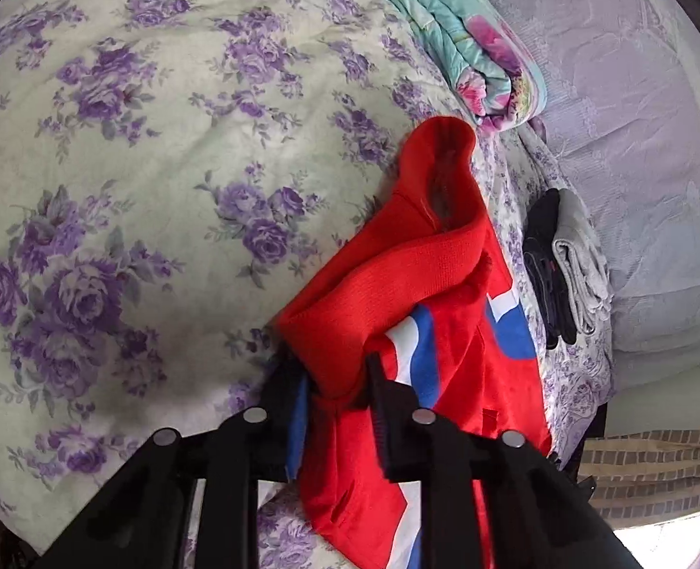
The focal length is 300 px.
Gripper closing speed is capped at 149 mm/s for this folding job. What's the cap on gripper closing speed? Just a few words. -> 149 mm/s
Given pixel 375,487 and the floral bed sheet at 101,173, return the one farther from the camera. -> pixel 375,487
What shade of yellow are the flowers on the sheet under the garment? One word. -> Purple
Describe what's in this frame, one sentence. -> A black two-finger gripper is at a red garment with blue and white patches on a purple-flowered bed sheet, with a rolled teal floral bedding item and folded dark and grey clothes nearby.
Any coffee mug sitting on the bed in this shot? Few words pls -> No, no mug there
